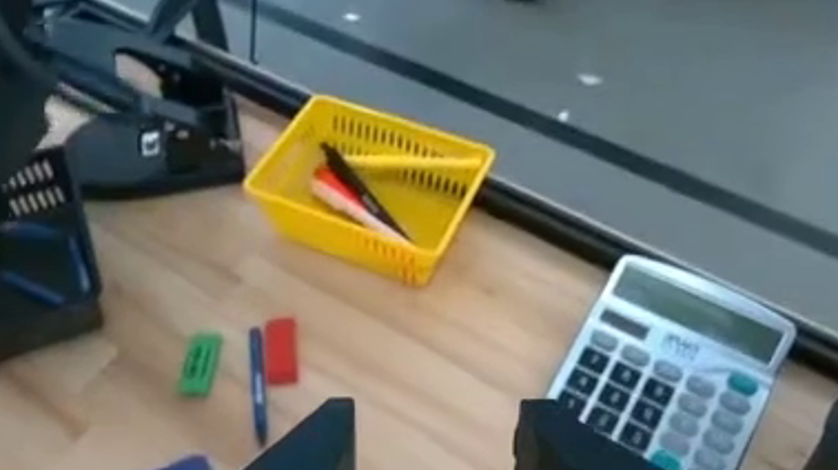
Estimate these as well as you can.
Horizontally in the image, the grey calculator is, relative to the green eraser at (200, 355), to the right.
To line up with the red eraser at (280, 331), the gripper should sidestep left.
